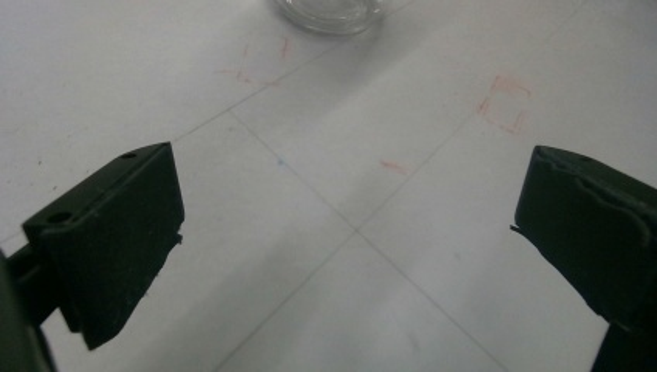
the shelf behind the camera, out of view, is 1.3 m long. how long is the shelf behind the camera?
it's 1.3 m long.
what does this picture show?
it shows a pair of dark gripper fingers over a pale surface with thin lines, with the bottom of a clear round object at the top edge.
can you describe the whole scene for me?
a whitish surface is crossed by thin grey lines and has a few faint reddish marks and a small blue spot on it. two dark gripper fingers come in from the left and right sides. part of a clear, round, glassy object is visible at the top, and soft shadows fall across the surface.
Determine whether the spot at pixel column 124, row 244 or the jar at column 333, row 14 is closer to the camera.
the spot at pixel column 124, row 244
